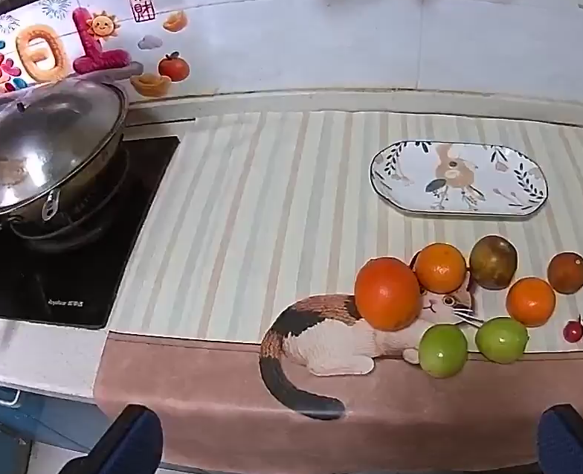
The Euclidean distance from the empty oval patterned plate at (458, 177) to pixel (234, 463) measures 56.0 cm.
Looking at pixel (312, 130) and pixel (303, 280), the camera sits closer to pixel (303, 280).
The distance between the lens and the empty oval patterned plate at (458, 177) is 68.4 cm.
